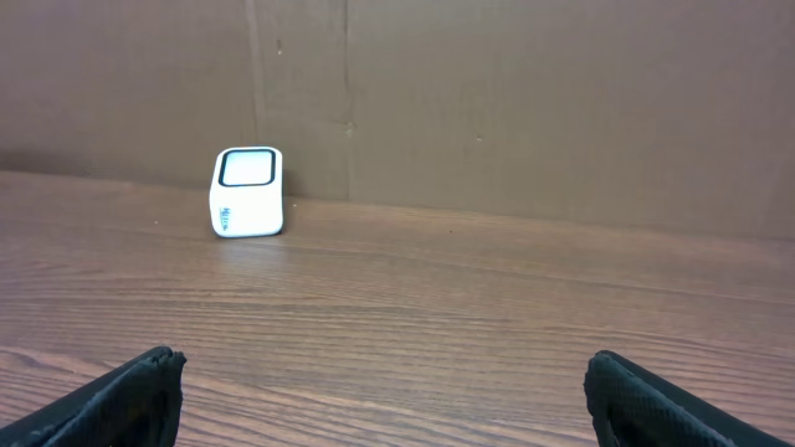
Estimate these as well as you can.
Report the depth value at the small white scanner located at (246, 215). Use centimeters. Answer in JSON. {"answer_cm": 51.5}
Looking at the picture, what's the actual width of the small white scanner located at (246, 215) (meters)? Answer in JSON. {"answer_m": 0.088}
